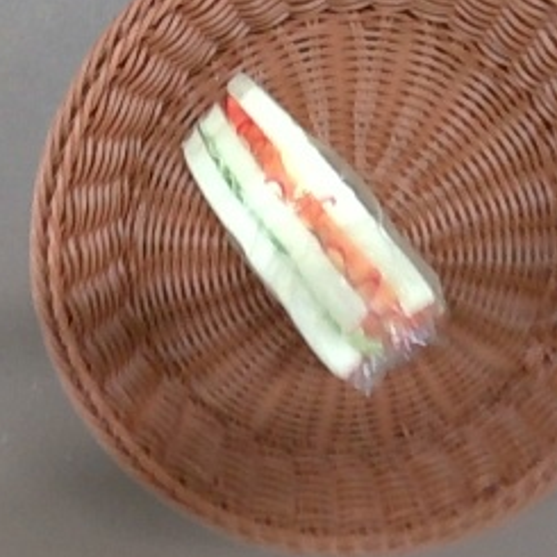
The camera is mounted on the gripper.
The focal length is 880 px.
The round reddish-brown basket is at a depth of 41 centimetres.
From the image, the width of the sandwich is estimated at 5 centimetres.
